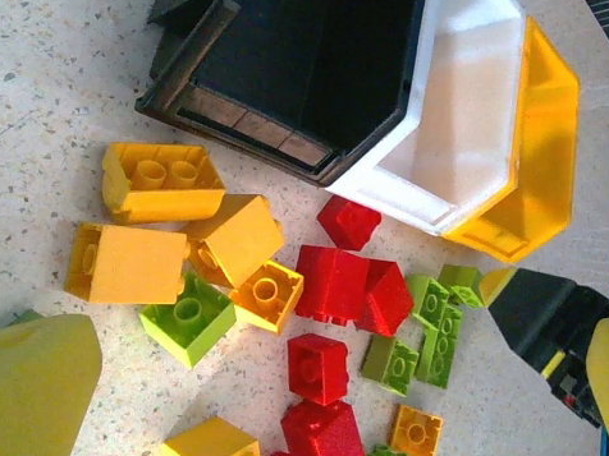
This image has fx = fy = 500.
> Turning the picture 90 degrees anticlockwise into portrait, which half would hold the block at 188,326, the bottom or top?
bottom
> Hooking the yellow bin at 523,217 and towing it rightward across the picture would take it which way, away from the centre or toward the centre?
away from the centre
